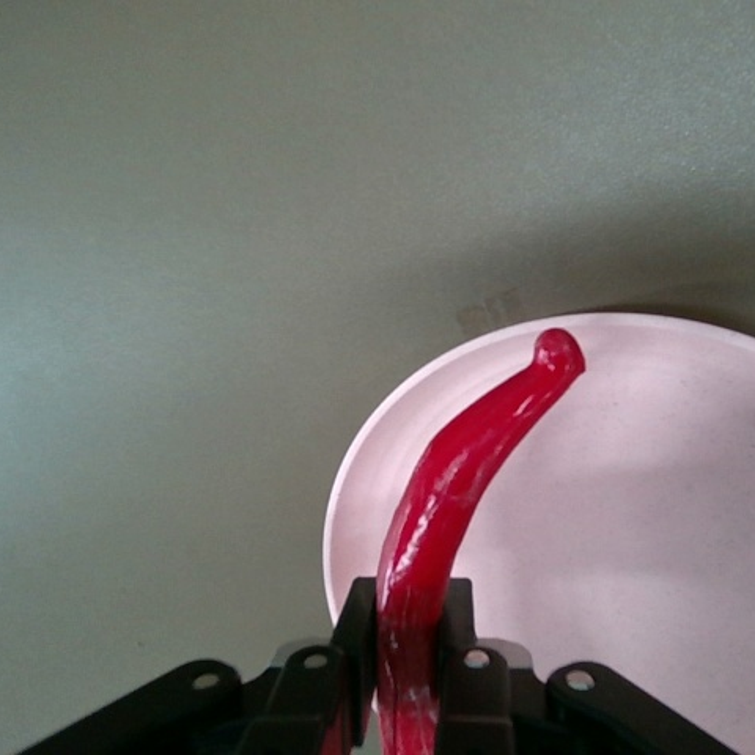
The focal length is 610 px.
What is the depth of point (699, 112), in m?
0.158
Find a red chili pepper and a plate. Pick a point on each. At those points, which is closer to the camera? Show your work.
Red chili pepper: pixel (466, 455), depth ≈ 12.9 cm
Plate: pixel (718, 526), depth ≈ 17.7 cm
Depths: 12.9 < 17.7
Answer: red chili pepper
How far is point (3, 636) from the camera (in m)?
0.337
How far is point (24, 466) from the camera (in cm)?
29.0
